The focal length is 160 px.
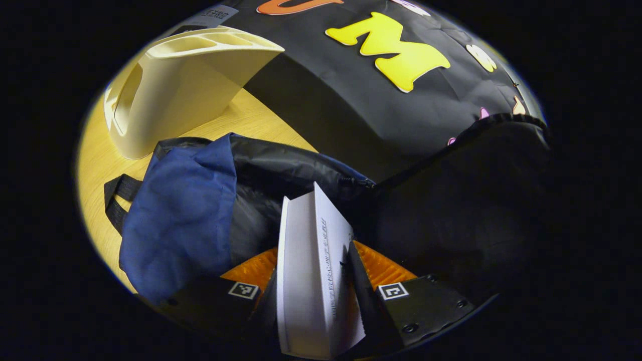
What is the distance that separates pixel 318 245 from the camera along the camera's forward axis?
0.332 feet

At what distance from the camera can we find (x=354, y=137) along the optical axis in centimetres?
43.3

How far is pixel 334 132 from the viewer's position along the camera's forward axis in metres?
0.435

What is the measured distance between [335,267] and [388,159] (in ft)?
1.404

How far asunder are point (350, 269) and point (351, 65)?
1.645 feet

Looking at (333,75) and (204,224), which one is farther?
(333,75)

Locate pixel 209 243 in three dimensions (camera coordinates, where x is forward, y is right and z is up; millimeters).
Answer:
(95, -88, -55)

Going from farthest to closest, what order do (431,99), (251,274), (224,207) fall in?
(431,99) > (224,207) > (251,274)

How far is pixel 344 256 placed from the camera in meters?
0.125

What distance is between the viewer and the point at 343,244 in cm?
13.7

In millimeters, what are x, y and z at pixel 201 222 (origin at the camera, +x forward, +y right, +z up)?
(97, -96, -36)

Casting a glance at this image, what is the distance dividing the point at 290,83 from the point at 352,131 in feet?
0.794

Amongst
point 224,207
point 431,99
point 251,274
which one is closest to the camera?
point 251,274

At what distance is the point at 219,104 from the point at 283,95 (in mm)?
247

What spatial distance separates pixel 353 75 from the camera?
1.096 ft

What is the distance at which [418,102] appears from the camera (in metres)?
0.336

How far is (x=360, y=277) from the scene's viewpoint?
0.287ft

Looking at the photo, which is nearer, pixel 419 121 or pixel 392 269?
pixel 392 269

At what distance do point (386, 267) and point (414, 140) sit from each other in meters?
0.435

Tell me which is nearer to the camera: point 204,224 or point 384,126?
point 204,224

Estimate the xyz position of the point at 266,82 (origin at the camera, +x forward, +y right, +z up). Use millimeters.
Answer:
(360, -158, 332)

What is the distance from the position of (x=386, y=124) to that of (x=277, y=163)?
0.368 meters

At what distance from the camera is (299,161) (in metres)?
0.158
